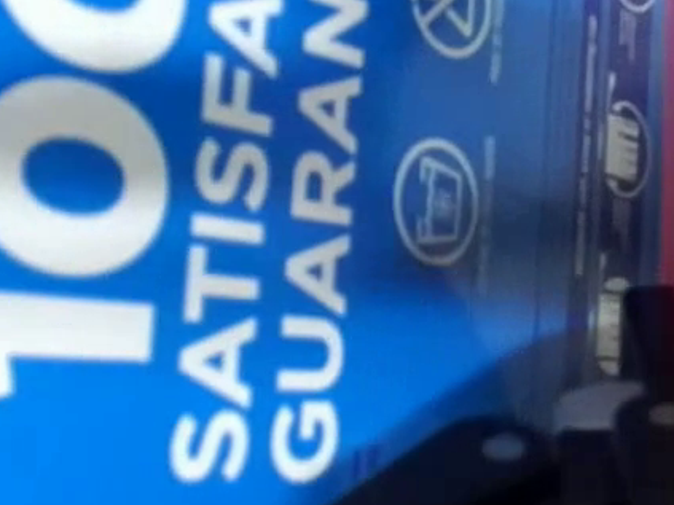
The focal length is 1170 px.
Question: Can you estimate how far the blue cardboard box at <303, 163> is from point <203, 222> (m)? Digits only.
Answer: 0.018

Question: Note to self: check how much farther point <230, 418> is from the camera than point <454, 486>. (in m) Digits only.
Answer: 0.034

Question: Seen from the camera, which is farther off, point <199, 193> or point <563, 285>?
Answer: point <563, 285>

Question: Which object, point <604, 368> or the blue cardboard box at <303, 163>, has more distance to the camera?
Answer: point <604, 368>

